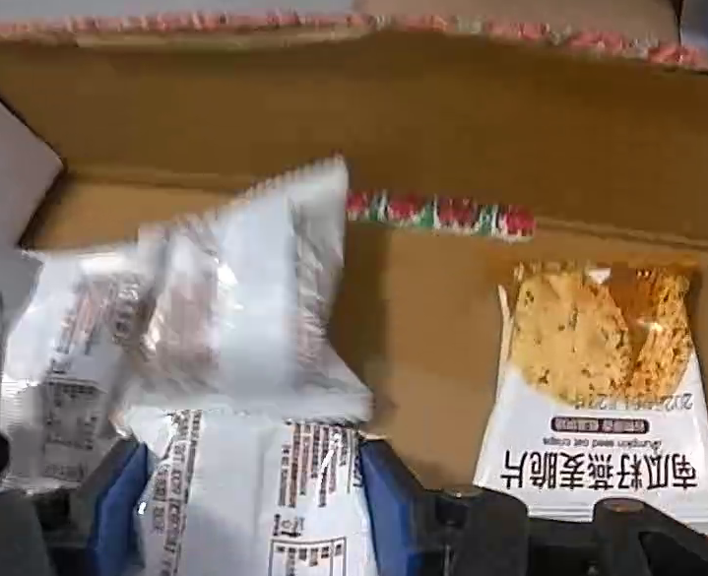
Query: Measure the straight-line distance from the surface at (x=266, y=206) to the surface at (x=400, y=504). No need to be exact.
Result: My estimate is 11 cm.
Query: Okay, the surface at (x=500, y=413) versus the surface at (x=539, y=2): which one's closer to the camera?
Result: Closer: the surface at (x=500, y=413)
Query: For the log: distance between the surface at (x=429, y=246) and the surface at (x=500, y=413)? No need to be exact.
Result: 6 cm or so.
Query: Can you estimate how far the surface at (x=539, y=2) is from the surface at (x=60, y=385)? No need to be exact.
Result: It's about 72 cm.
